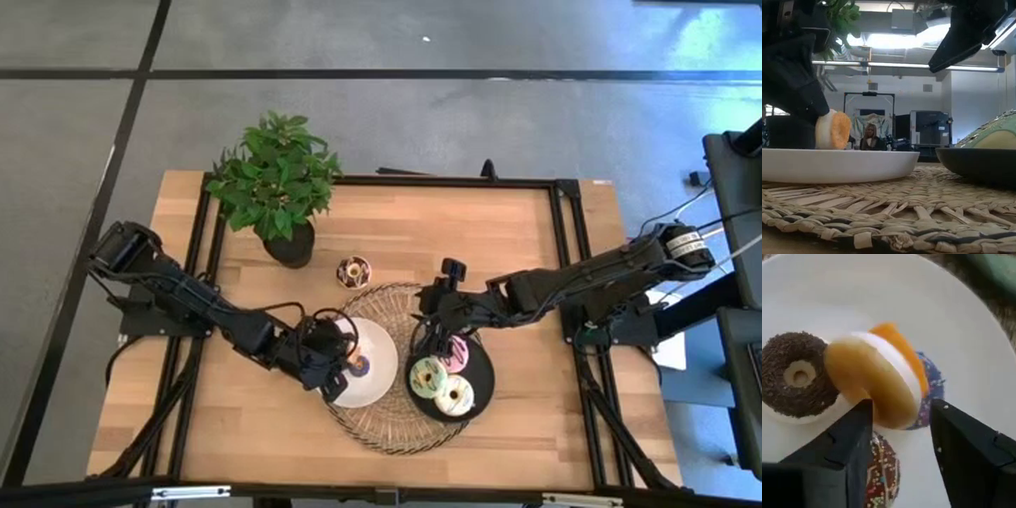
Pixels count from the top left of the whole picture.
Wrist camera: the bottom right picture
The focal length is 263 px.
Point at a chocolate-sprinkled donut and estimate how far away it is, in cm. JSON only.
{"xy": [793, 374], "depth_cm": 13.3}
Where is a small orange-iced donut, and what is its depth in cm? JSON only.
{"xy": [879, 379], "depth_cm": 10.5}
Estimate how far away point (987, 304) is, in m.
0.212
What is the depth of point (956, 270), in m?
0.212
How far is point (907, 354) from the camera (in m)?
0.116
